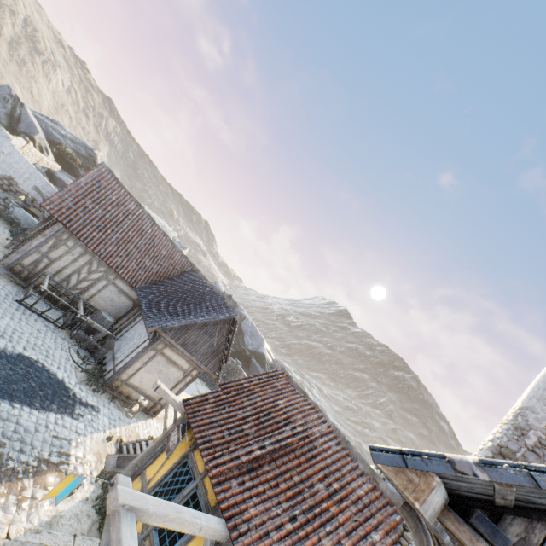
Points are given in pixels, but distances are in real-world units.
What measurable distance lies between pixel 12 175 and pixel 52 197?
6.82 metres

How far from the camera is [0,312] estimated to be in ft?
30.8

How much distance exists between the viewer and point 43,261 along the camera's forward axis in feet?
39.5

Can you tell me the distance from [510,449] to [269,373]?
674 cm

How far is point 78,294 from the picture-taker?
43.0ft

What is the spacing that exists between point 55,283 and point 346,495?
553 inches

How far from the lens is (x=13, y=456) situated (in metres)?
6.24

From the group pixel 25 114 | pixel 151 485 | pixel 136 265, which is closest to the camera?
pixel 151 485

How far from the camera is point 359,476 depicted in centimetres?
689

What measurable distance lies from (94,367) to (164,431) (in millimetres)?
5690

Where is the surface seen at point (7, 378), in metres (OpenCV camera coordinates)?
(-7.45, 2.95, 7.66)

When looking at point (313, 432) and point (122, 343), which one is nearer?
point (313, 432)

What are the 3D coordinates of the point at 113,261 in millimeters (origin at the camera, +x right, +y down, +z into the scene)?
(-7878, -567, 13445)

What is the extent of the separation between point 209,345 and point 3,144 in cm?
1590

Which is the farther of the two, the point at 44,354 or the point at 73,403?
the point at 44,354

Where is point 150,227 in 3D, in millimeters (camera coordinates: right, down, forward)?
(-7224, -2693, 16109)

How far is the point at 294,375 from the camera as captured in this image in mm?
56062

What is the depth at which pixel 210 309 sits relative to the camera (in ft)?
42.5

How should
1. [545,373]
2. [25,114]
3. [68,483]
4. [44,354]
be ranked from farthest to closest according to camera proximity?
1. [25,114]
2. [44,354]
3. [545,373]
4. [68,483]

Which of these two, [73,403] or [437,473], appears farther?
[73,403]

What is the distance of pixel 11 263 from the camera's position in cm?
1148

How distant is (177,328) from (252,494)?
730 cm

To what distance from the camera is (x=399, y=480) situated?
1963mm
